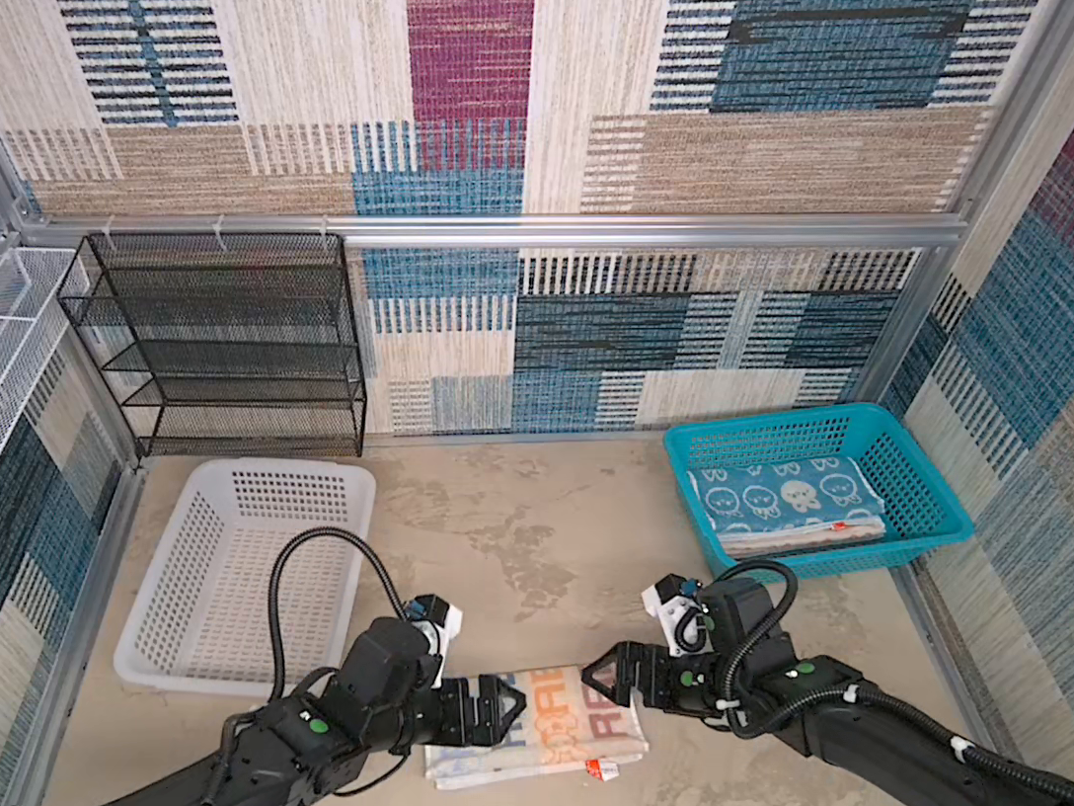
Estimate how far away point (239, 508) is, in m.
1.099
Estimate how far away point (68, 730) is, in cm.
94.9
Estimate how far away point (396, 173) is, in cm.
92.1
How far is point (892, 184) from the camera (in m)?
0.946
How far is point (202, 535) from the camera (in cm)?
104.7
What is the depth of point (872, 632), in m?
0.998
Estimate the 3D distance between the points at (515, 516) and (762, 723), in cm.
54.7
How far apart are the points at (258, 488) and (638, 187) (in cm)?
65.1
